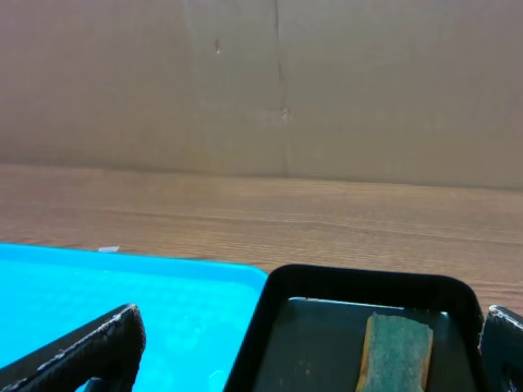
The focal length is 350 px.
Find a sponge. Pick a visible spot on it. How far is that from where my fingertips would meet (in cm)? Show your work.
Where the fingertips would meet: at (309, 324), depth ≈ 9.5 cm
Sponge: at (394, 347), depth ≈ 27.5 cm
Forward = object depth − fingertip depth = 27.5 − 9.5 = 18.0 cm
Right of the fingertips ≈ 6.6 cm
Down from the fingertips ≈ 8.5 cm
Straight-line distance = √(forward² + right² + down²) = √(18.0² + 6.6² + 8.5²) = 21.0 cm
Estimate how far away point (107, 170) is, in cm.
72.4
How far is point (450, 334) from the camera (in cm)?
31.4
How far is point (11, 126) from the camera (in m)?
0.738
